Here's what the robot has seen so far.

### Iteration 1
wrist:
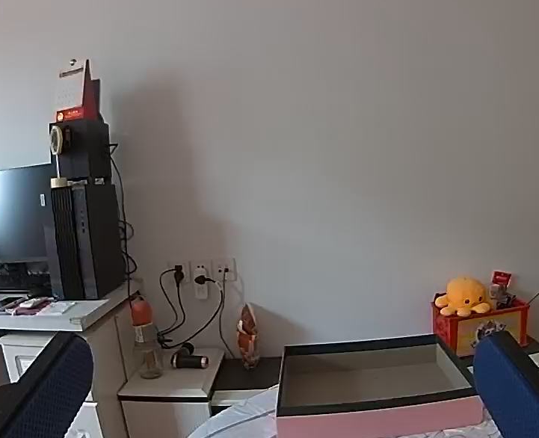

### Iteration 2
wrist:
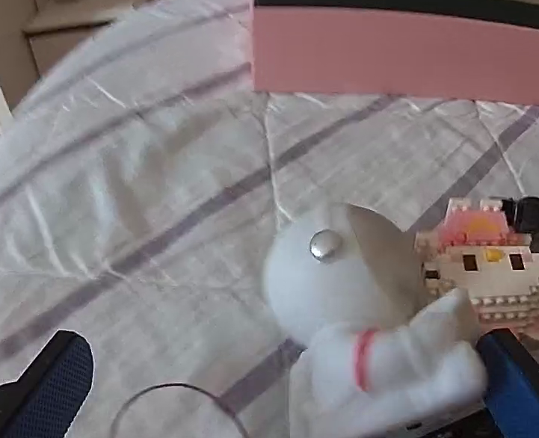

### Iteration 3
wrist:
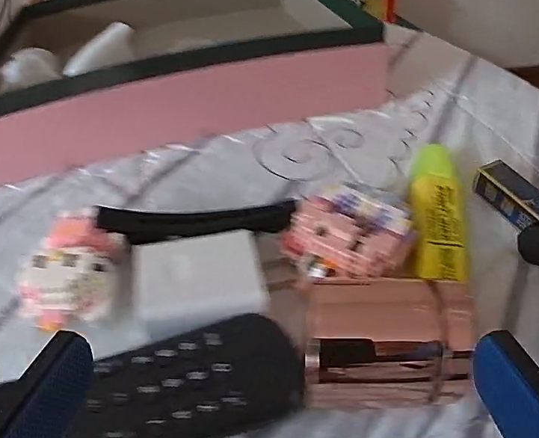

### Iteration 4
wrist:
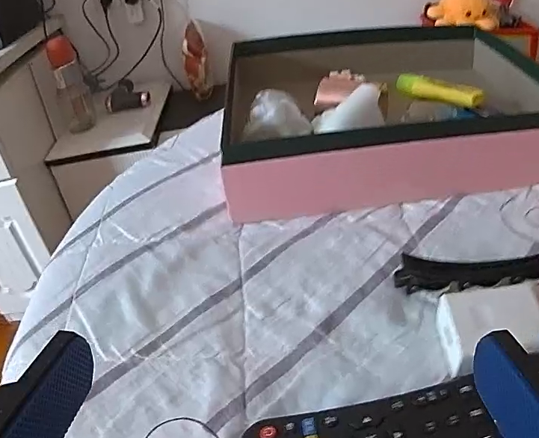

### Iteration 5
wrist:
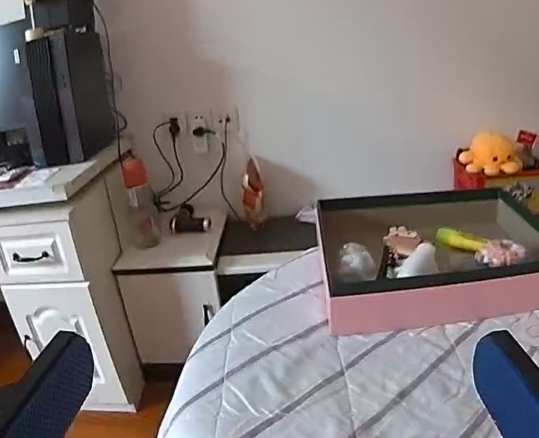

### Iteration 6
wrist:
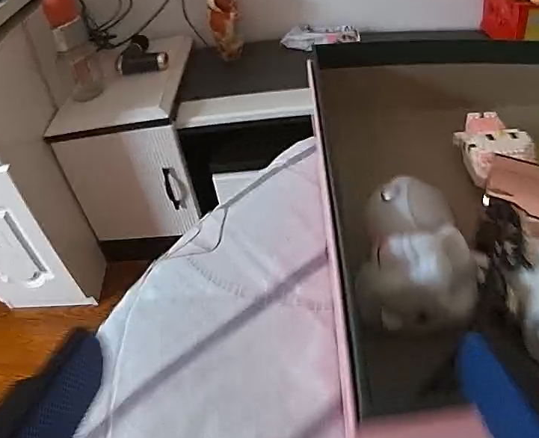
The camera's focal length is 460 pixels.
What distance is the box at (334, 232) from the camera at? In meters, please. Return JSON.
{"answer_m": 0.17}
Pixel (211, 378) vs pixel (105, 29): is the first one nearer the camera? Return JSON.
{"answer": true}
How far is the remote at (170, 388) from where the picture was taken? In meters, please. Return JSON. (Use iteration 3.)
{"answer_m": 0.15}
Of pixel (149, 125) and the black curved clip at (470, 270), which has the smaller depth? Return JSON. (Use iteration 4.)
{"answer": "black curved clip at (470, 270)"}
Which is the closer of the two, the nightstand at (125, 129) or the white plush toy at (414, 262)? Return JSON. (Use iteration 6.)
{"answer": "white plush toy"}
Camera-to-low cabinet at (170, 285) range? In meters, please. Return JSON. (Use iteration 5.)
{"answer_m": 1.28}
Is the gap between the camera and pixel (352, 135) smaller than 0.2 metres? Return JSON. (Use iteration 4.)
{"answer": false}
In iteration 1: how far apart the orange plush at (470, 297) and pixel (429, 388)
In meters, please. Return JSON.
{"answer_m": 0.91}
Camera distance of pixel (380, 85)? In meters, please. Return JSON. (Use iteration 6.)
{"answer_m": 0.30}
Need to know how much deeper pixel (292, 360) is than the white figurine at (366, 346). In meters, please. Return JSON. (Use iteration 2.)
{"answer_m": 0.04}
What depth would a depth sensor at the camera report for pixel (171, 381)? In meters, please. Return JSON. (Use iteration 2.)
{"answer_m": 0.13}
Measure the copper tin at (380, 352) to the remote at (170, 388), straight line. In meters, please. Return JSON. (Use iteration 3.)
{"answer_m": 0.07}
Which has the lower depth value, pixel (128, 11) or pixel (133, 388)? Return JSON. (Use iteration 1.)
{"answer": "pixel (133, 388)"}
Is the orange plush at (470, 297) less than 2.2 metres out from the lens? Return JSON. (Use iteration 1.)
{"answer": true}
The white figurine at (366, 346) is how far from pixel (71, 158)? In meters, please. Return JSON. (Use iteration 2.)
{"answer_m": 0.15}
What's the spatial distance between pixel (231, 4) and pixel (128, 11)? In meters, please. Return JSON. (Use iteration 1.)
{"answer_m": 0.43}
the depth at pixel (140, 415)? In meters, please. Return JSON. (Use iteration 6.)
{"answer_m": 0.18}
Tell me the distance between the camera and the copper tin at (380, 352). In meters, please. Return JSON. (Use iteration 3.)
{"answer_m": 0.13}
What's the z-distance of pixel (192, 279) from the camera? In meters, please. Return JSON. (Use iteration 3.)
{"answer_m": 0.18}
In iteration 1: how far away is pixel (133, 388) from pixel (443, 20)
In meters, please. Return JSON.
{"answer_m": 1.77}
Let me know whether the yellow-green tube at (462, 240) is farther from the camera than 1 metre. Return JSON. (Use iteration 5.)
{"answer": false}
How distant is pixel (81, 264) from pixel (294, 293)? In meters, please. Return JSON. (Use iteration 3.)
{"answer_m": 0.09}
